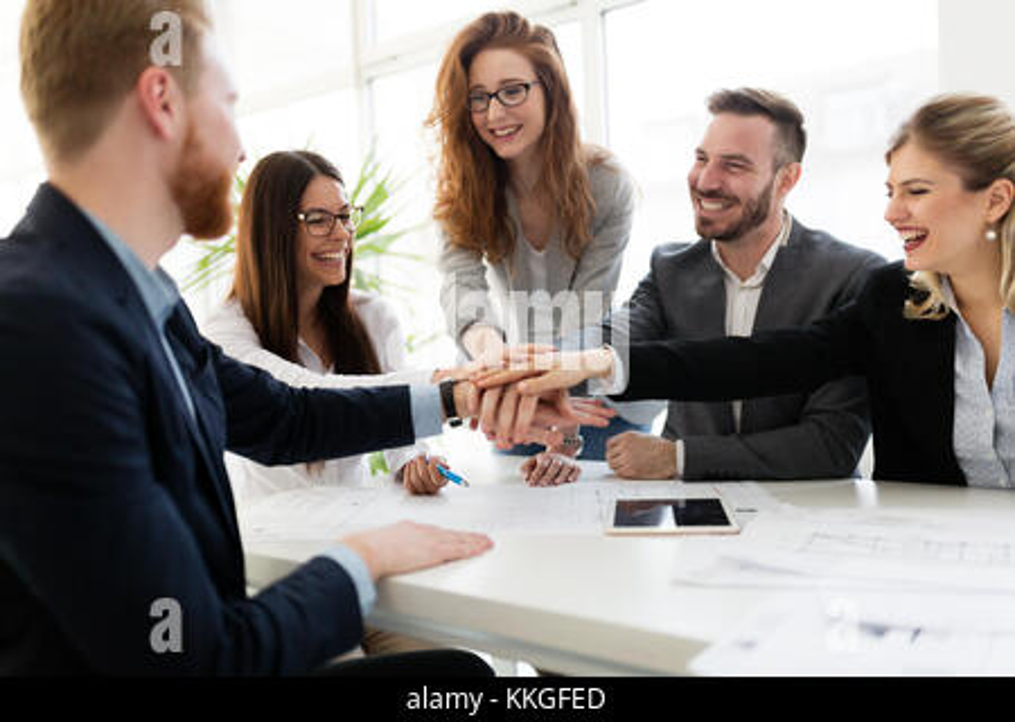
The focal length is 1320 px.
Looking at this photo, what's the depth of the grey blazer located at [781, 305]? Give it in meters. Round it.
about 2.3 m
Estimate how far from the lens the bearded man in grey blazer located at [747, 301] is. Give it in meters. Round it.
about 2.4 m
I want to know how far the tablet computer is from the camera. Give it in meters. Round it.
about 1.8 m
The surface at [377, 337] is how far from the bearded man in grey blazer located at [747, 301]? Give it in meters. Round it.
about 0.7 m
